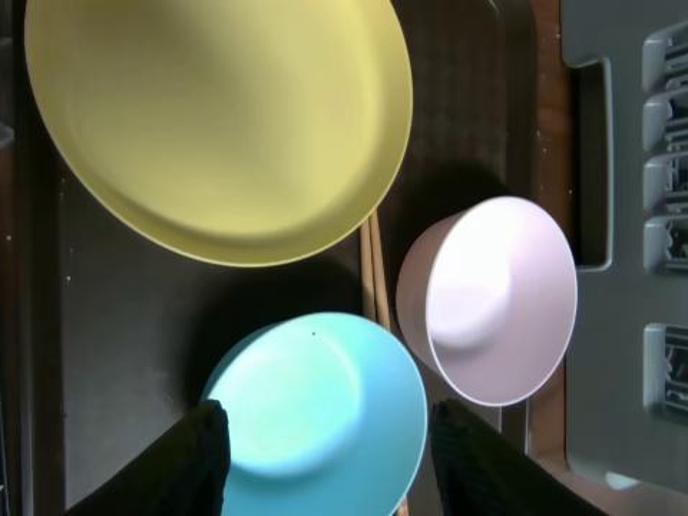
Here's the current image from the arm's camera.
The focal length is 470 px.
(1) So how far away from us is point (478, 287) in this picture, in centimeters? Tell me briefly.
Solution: Along the camera's viewing axis, point (478, 287) is 31.6 cm out.
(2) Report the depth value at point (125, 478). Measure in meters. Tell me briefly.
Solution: In camera coordinates, point (125, 478) has a depth of 0.065 m.
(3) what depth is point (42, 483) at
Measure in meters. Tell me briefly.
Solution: Seen from the camera, point (42, 483) lies at a depth of 0.200 m.
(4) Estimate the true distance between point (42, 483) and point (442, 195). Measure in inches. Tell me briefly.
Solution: The distance of point (42, 483) from point (442, 195) is about 10.3 in.
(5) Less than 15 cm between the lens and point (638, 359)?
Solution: Nope.
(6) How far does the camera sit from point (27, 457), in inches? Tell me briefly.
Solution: Point (27, 457) sits 7.7 in from the camera.
